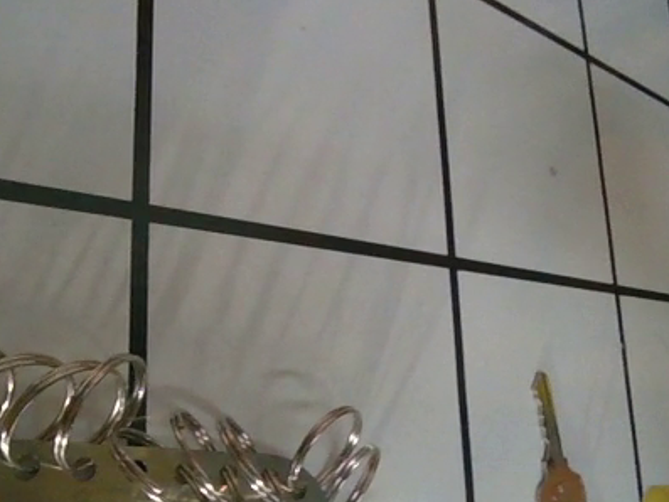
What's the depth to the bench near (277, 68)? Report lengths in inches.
6.7

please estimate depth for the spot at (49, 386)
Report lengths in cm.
11.8

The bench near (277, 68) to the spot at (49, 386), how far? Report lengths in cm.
9.6

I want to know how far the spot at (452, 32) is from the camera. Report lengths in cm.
22.5

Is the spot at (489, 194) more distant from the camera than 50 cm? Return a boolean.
false

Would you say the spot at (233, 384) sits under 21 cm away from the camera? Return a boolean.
true

